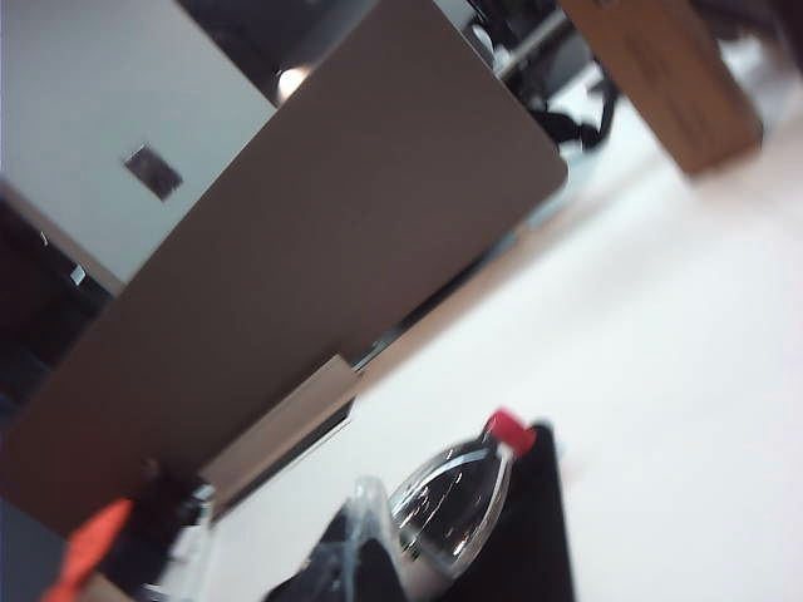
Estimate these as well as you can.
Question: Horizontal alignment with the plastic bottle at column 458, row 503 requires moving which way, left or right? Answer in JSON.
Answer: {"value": "right"}

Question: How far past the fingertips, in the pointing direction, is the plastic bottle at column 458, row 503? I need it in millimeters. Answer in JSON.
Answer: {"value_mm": 176}

